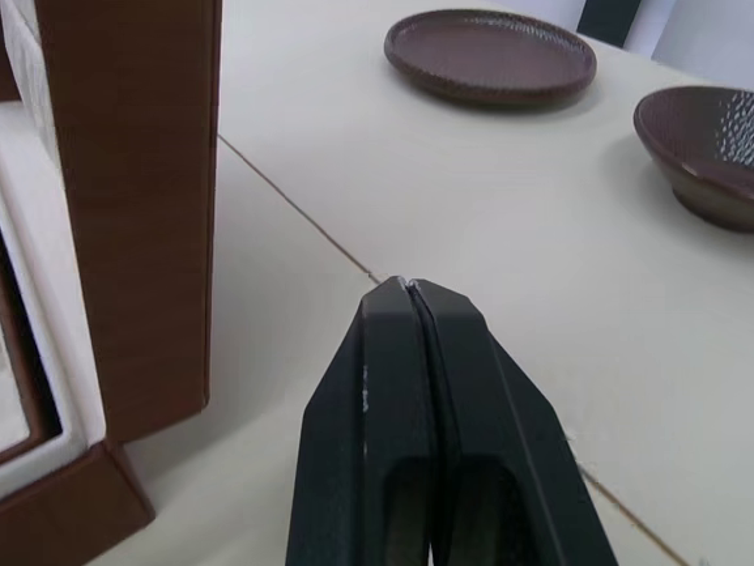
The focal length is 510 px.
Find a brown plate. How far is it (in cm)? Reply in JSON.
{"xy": [437, 42], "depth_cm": 44.0}
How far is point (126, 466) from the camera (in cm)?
13.7
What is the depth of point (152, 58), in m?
0.085
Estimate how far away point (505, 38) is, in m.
0.449
